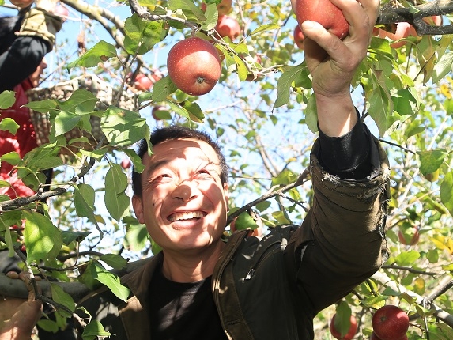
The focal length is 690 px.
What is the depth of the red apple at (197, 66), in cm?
155.4
